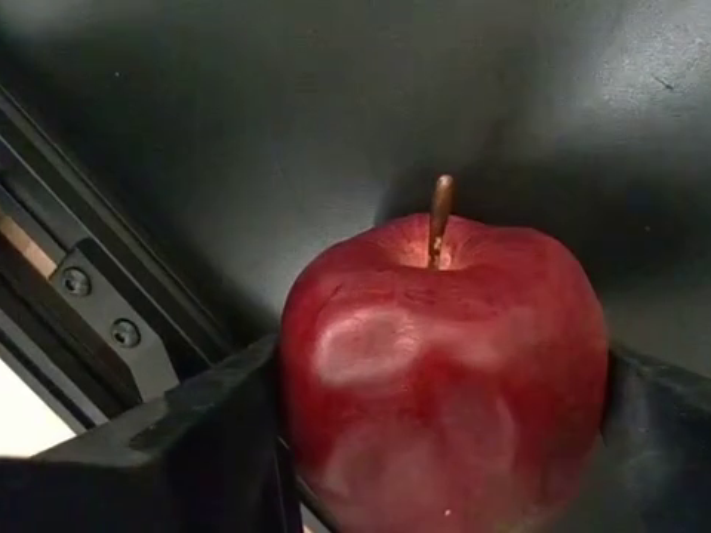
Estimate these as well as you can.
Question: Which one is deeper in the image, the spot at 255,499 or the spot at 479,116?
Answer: the spot at 479,116

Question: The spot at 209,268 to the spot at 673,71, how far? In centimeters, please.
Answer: approximately 13.7 centimeters

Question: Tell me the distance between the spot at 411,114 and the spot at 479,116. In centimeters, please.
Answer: approximately 1.7 centimeters

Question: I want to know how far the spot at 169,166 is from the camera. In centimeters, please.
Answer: approximately 14.8 centimeters

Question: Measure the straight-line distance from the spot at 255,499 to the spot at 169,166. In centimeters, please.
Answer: approximately 10.1 centimeters

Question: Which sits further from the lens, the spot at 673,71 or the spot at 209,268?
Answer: the spot at 209,268

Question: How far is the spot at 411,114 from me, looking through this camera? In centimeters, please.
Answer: approximately 12.0 centimeters

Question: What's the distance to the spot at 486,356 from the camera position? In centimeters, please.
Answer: approximately 7.4 centimeters

